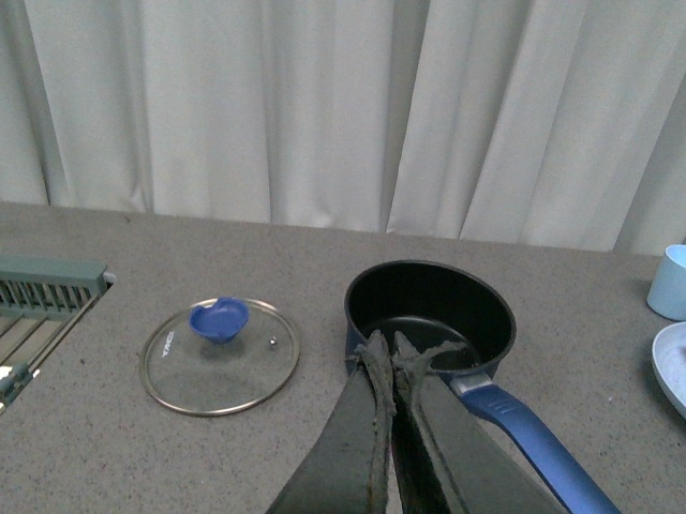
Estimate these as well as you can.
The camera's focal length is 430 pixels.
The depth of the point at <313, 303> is 564 mm.
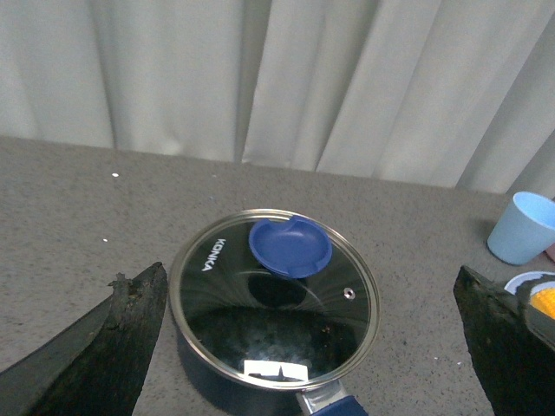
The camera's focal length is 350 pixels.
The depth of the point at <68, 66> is 444 mm.
